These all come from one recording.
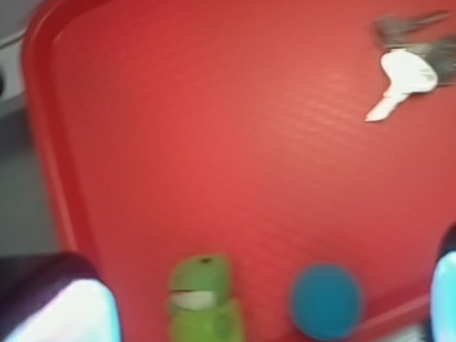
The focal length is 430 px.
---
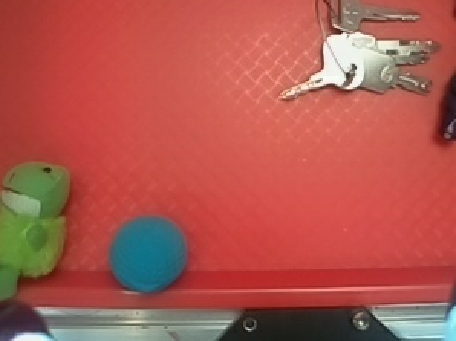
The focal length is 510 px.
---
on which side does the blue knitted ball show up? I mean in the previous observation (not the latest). right
